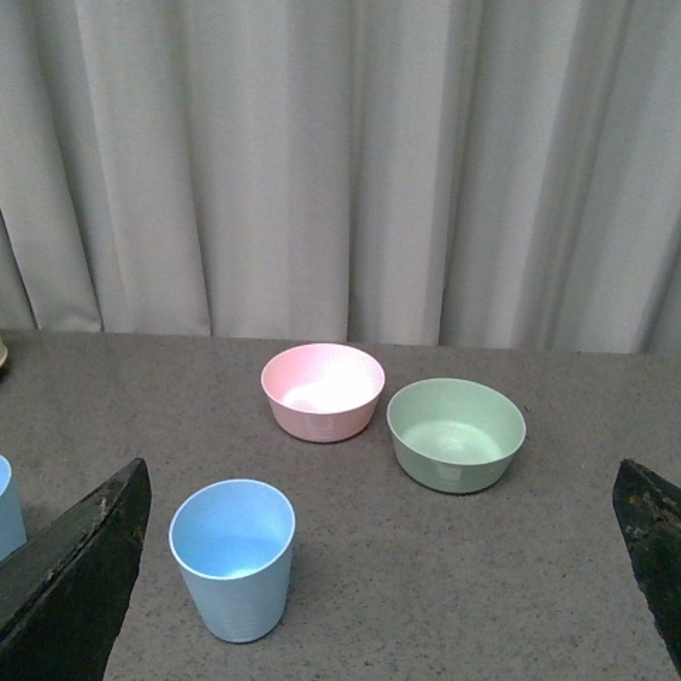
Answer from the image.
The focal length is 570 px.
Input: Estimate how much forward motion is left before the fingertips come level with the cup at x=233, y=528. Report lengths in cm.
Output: 20.0 centimeters
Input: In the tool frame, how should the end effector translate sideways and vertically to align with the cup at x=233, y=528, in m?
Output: left by 0.072 meters, down by 0.236 meters
